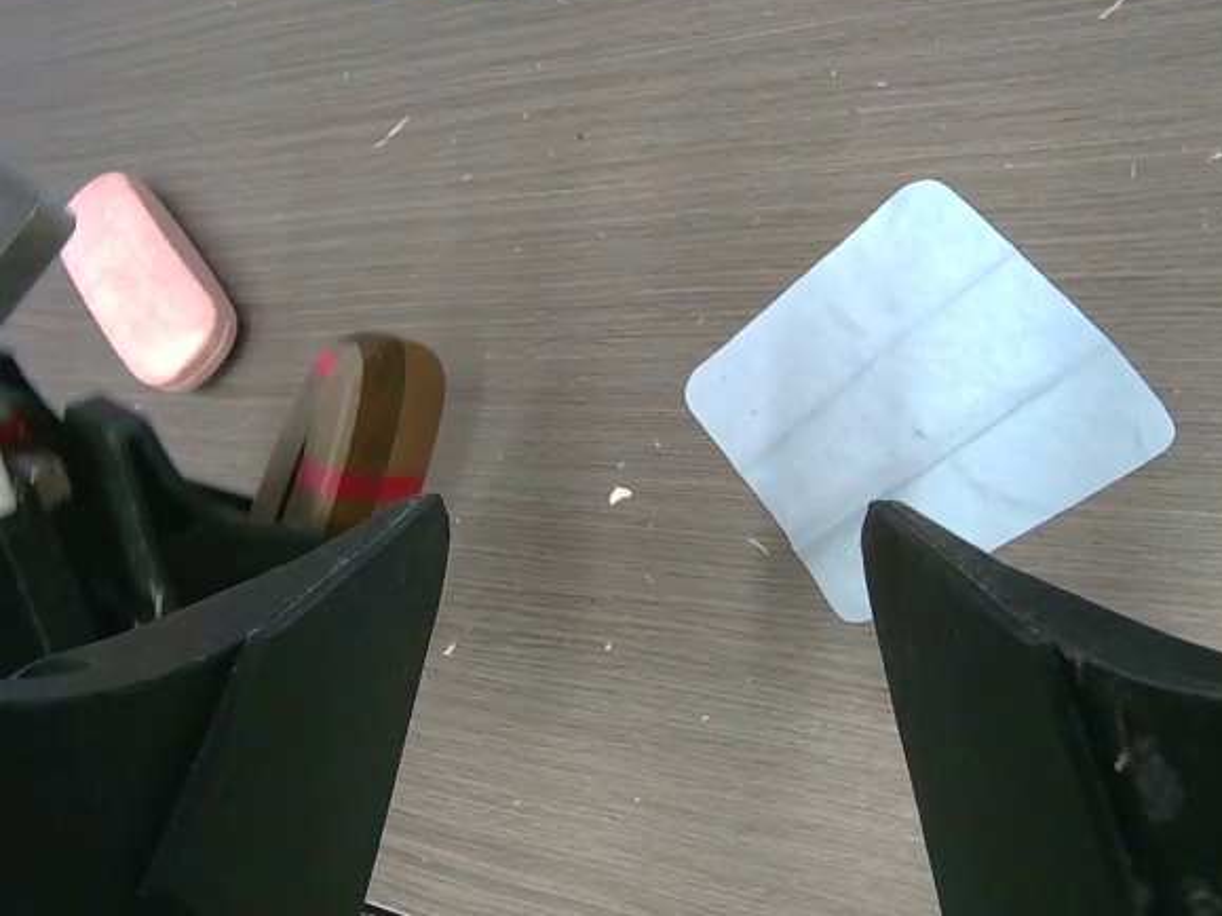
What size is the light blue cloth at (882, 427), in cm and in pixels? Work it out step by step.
Actual size: about 13.6 cm
Edges: (768, 510), (1065, 297)
Size in the image = sqrt((1065 - 768)^2 + (510 - 297)^2) = 365 px
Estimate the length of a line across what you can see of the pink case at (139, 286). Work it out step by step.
Actual size: about 6.5 cm
Edges: (94, 318), (195, 248)
Size in the image = sqrt((195 - 94)^2 + (318 - 248)^2) = 123 px
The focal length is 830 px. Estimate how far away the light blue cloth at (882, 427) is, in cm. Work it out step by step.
Distance = focal length * actual size / size in the image = 830 * 13.6 / 365 = 30.9 cm
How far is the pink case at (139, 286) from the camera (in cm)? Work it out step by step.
Distance = focal length * actual size / size in the image = 830 * 6.5 / 123 = 43.9 cm
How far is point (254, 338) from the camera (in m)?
0.454
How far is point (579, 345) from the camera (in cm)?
37.6
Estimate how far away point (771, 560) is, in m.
0.326
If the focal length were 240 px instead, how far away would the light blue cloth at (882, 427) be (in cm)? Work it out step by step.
Distance = focal length * actual size / size in the image = 240 * 13.6 / 365 = 8.9 cm
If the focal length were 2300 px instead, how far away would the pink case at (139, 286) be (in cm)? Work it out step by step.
Distance = focal length * actual size / size in the image = 2300 * 6.5 / 123 = 121.5 cm
